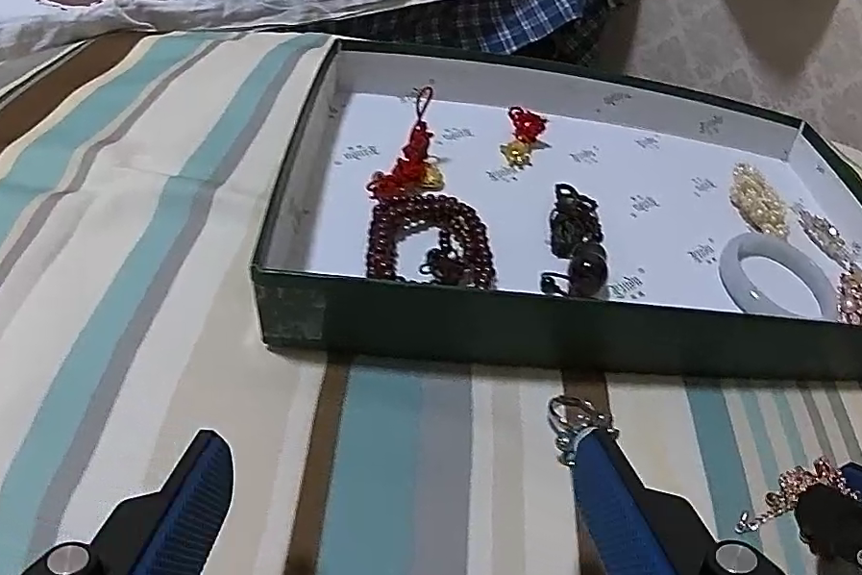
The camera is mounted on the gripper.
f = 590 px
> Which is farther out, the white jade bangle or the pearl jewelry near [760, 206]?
The pearl jewelry.
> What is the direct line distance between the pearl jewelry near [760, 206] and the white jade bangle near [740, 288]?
7.7 centimeters.
